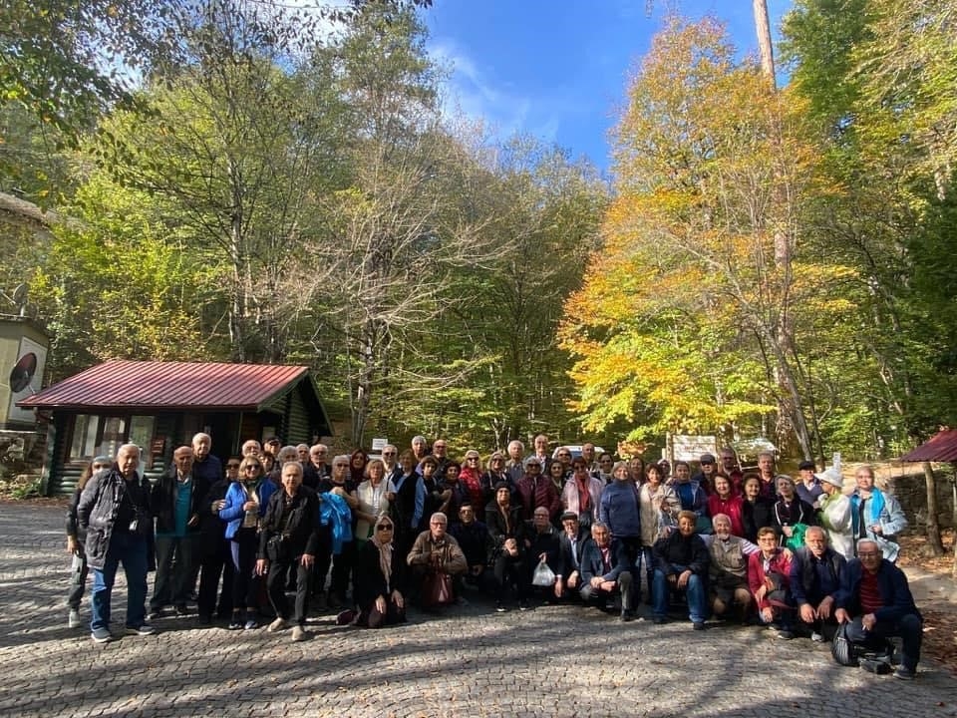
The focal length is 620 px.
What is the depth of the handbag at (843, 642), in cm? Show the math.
Edge pixels: (839, 624), (854, 666)
Actual size ≈ 37.0 cm
Apparent size = √((854 − 839)² + (666 − 624)²) = 45 px
Distance from the camera = focal length × actual size / apparent size = 620 × 37.0 / 45 = 509.8 cm
